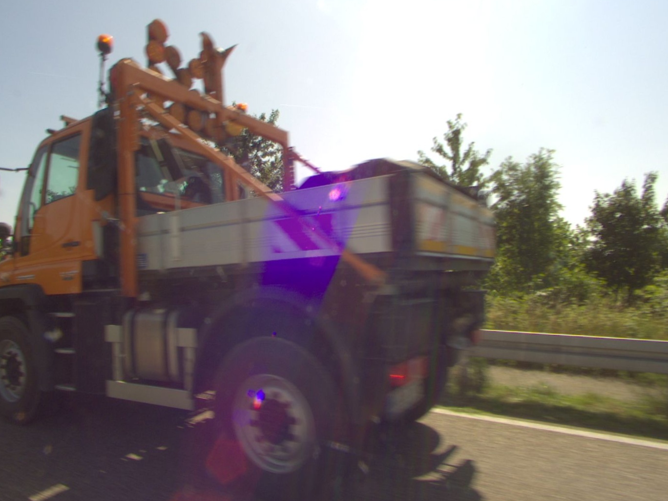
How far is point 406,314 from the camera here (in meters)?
2.60

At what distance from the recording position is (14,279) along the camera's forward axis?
14.9ft

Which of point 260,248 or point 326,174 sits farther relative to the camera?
point 326,174

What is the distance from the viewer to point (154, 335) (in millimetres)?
3459

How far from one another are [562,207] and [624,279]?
2432 millimetres

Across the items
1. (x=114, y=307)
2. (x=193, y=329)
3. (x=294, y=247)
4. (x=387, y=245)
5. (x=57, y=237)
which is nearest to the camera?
(x=387, y=245)

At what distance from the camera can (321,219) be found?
2.70 metres

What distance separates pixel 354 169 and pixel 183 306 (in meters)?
1.65

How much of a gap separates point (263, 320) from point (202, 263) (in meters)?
0.76

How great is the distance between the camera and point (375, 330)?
3.19 meters

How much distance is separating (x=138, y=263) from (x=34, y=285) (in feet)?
5.12

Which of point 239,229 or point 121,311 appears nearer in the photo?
point 239,229

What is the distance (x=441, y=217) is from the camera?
3.06 meters

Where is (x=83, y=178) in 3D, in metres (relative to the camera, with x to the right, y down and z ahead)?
(-2.22, -0.61, 4.08)

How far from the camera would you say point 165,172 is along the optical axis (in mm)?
4396

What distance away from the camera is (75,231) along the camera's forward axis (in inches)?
161

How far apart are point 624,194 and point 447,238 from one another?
12.2m

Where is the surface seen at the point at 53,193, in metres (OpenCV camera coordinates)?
(-2.64, -0.51, 4.32)

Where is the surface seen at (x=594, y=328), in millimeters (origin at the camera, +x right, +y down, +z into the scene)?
(4292, 1258, 8303)

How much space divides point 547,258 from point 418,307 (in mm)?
11947

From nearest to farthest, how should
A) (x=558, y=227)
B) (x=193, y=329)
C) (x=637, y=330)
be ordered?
(x=193, y=329) < (x=637, y=330) < (x=558, y=227)

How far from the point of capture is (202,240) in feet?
10.7

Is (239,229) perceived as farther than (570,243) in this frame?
No
